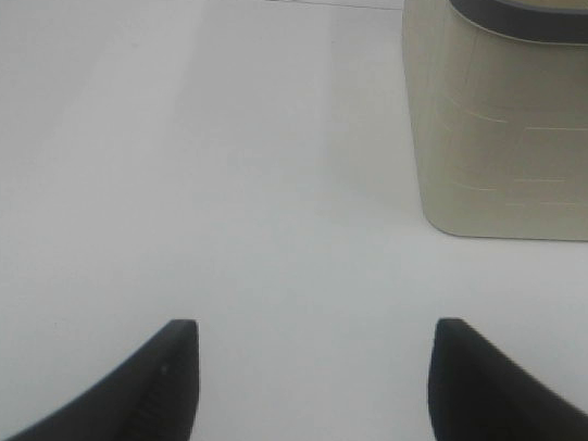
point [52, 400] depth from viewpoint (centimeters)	38
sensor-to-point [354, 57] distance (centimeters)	62
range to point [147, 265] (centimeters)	44
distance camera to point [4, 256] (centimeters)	45
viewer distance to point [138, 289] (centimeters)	43
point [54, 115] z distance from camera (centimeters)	55
